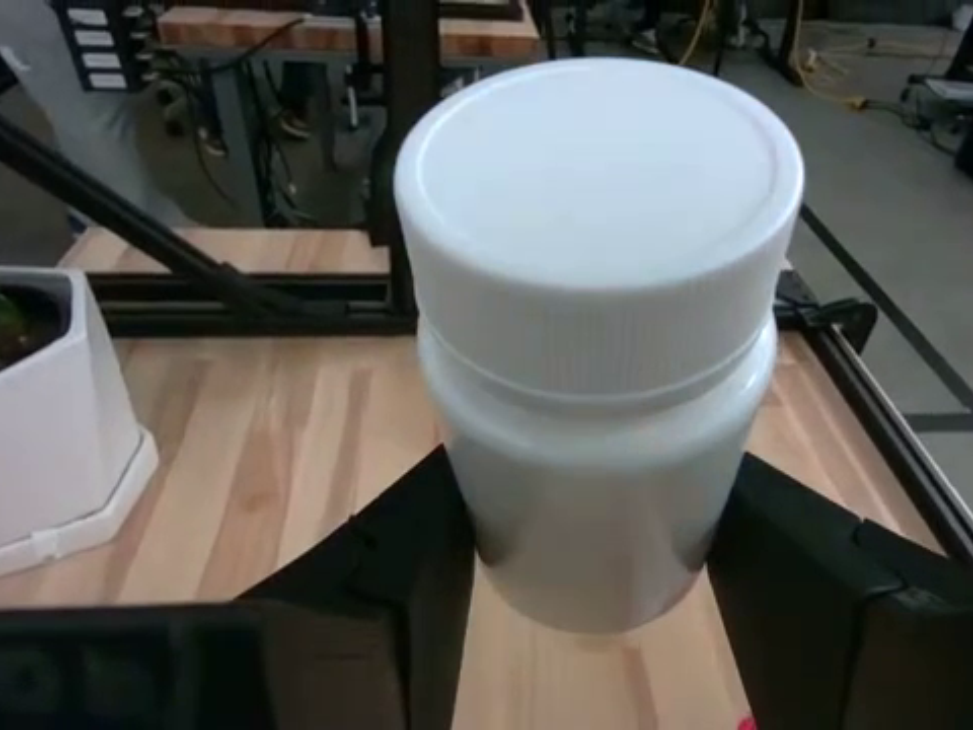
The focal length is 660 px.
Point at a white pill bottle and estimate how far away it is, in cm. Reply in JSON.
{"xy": [603, 171], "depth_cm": 5.6}
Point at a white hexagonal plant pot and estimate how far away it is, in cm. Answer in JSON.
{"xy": [25, 455], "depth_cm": 35.4}
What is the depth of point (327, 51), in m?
1.373
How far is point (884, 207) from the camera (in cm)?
284.7
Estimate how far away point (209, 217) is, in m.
2.282
